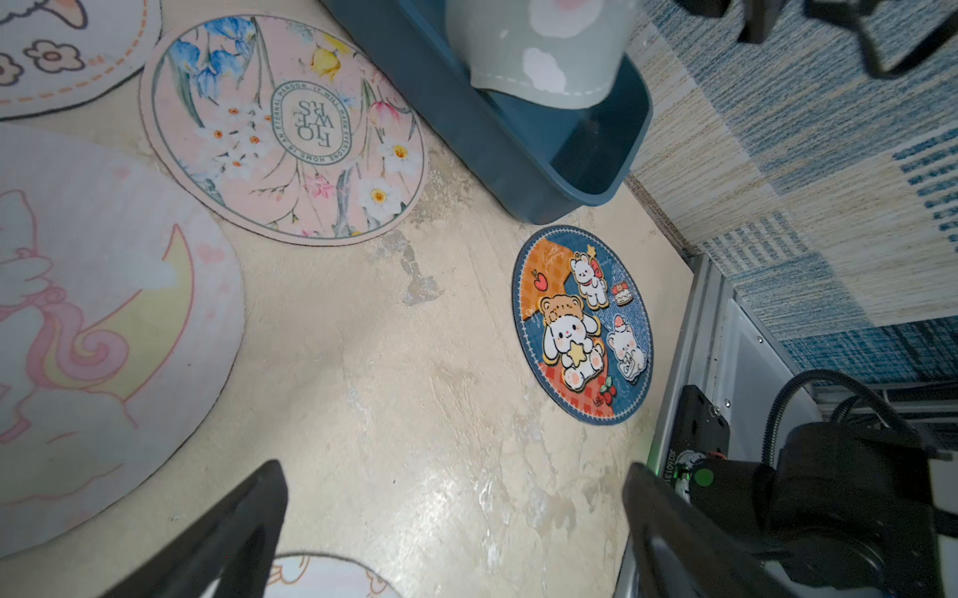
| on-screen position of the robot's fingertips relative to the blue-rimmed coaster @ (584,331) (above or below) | below |
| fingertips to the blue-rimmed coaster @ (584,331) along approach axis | 19.6 centimeters |
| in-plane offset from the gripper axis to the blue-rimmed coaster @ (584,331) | right: 11.0 centimeters / down: 8.1 centimeters |
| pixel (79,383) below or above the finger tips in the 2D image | above |
